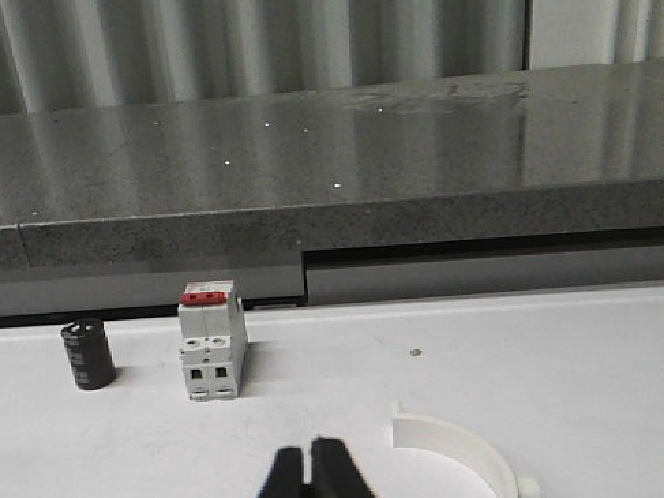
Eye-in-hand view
If you stood in front of the camera, facing it, which way, right or left, would you turn your head to look straight at the cylinder near (85, 341)?
Answer:
Right.
After a horizontal mirror of the image, is the breaker found to the right or left of the cylinder near (85, 341)?
Answer:
Left.
If the gripper's lateral error is its position minus the breaker's, with rightward positive in the camera view, is that error positive or negative?
Answer:
Positive.
